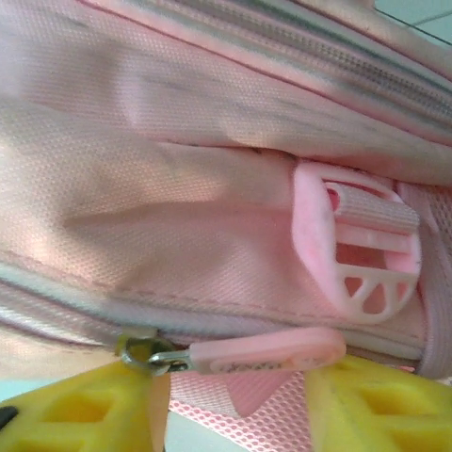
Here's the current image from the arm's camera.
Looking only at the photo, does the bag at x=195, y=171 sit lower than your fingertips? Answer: nope
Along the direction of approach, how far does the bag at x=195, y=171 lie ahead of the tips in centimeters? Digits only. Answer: 0.9
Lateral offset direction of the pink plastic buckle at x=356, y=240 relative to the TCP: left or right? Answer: right
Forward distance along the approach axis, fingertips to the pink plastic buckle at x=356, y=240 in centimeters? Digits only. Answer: 0.8
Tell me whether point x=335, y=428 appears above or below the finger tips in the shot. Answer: below
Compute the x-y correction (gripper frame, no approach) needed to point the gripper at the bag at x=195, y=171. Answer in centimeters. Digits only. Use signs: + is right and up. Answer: [-0.9, +4.8]
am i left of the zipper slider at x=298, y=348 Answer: yep
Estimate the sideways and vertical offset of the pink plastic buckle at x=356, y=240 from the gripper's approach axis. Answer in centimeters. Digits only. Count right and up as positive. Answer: [+2.8, +3.2]
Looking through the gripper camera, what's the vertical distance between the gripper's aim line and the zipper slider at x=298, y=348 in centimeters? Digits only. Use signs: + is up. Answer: +2.1
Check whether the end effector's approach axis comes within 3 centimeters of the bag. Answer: nope
